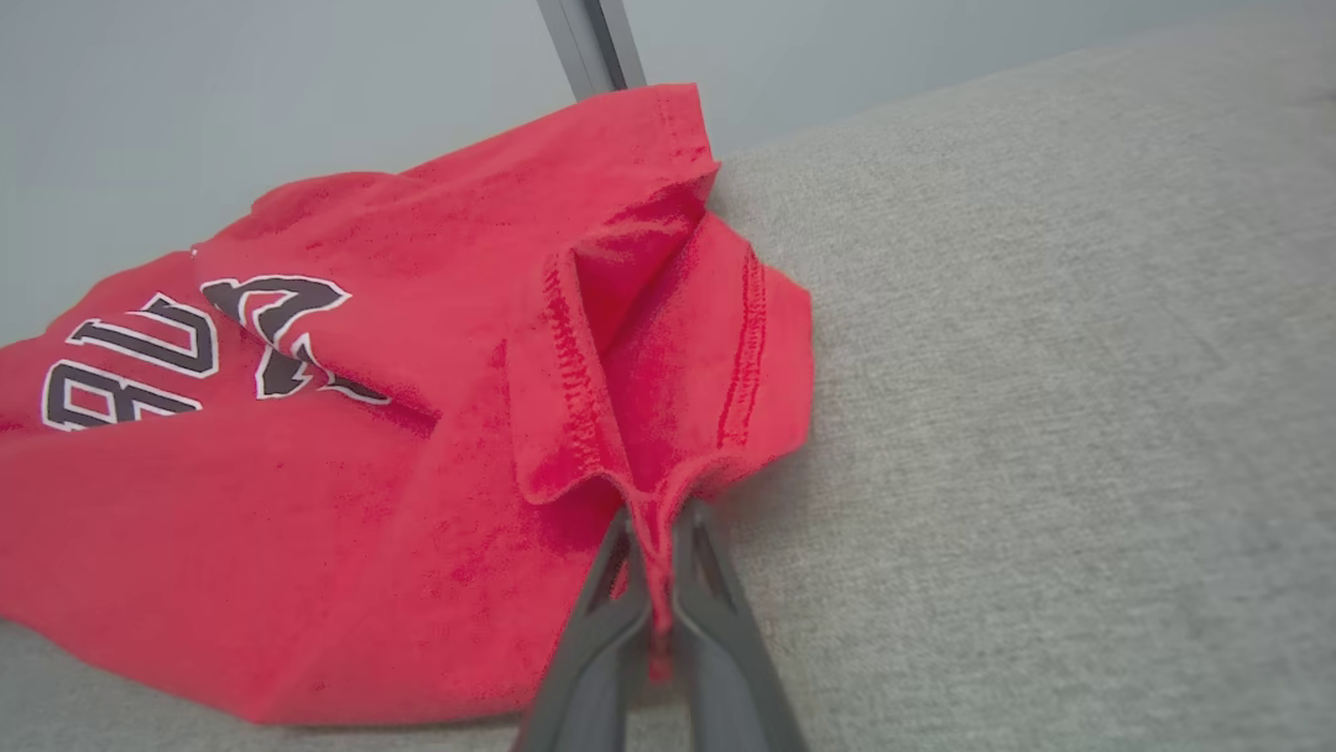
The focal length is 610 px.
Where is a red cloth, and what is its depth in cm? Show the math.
Pixel: (299, 552)
Edge pixels: (46, 633), (756, 260)
Size in the image = sqrt((756 - 46)^2 + (633 - 260)^2) = 802 px
Physical size ≈ 20.6 cm
Distance from the camera = focal length * physical size / size in the image = 610 * 20.6 / 802 = 15.7 cm
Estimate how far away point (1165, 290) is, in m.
0.131
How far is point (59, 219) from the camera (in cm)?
66.6
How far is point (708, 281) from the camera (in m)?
0.163
